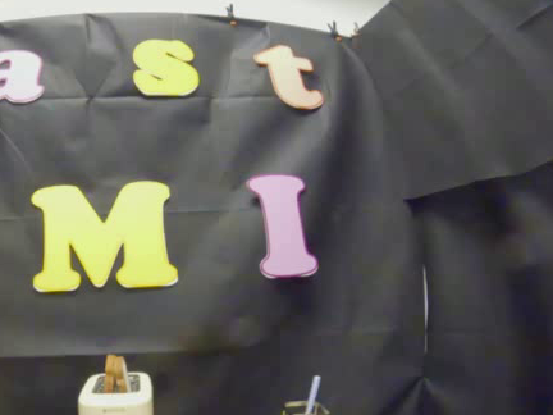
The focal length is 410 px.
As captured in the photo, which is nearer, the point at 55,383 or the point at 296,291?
the point at 55,383

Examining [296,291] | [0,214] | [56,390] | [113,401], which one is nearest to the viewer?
[113,401]

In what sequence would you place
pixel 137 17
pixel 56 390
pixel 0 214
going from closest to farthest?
pixel 56 390, pixel 0 214, pixel 137 17

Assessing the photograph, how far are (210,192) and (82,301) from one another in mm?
451

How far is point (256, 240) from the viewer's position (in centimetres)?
105.0

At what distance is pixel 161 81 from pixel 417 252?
36.51 inches

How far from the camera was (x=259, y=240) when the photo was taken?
1.053 m

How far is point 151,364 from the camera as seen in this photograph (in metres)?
0.850

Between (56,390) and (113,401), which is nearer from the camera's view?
(113,401)

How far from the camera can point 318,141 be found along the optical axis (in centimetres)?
122.2

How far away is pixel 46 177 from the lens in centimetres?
92.0

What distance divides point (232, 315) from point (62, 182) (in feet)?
1.860

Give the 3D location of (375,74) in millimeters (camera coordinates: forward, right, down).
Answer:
(1370, 408, -546)

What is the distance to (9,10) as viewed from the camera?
107.2 centimetres

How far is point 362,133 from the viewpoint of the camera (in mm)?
1310

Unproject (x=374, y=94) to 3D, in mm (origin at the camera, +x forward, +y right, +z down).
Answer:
(1382, 388, -465)

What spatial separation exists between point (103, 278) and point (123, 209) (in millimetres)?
205

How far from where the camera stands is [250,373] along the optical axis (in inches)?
37.06

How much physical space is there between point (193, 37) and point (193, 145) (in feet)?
1.566

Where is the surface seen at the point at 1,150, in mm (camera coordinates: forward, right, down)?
(898, -675, -209)

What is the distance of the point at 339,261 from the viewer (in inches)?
44.62

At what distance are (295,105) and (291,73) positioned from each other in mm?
151
